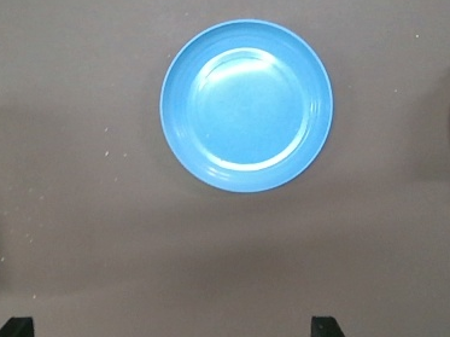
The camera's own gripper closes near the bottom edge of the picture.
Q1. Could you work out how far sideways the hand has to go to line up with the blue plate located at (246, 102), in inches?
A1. 2.4 in right.

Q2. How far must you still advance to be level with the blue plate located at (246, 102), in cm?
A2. 39.9 cm.

